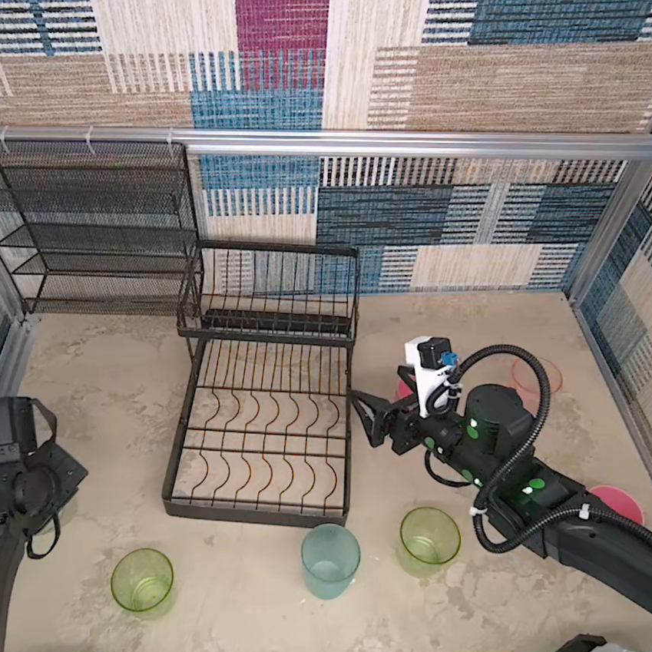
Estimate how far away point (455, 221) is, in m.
1.149
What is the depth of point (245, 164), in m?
1.036
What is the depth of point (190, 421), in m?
1.017
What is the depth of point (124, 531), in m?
0.917
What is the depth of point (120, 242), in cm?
116.3
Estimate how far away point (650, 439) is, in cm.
105.1
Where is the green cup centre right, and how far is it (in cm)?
(430, 537), 89.7 cm
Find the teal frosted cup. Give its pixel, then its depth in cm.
(332, 557), 86.2 cm
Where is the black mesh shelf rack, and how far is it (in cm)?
(84, 226), 112.8 cm
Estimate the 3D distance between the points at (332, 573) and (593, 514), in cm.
42.5
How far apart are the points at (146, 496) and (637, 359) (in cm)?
91.9
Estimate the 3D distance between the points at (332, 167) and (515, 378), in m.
0.488
